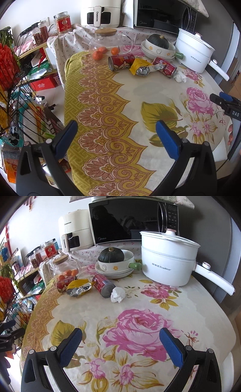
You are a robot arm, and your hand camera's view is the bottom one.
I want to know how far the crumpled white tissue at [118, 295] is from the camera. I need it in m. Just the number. 0.24
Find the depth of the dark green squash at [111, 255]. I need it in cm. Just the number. 31
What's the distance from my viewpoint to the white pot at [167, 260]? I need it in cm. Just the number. 23
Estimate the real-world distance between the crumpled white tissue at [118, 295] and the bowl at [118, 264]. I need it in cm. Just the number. 13
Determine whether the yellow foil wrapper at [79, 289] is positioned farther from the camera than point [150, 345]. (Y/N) Y
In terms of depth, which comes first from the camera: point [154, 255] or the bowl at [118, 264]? point [154, 255]
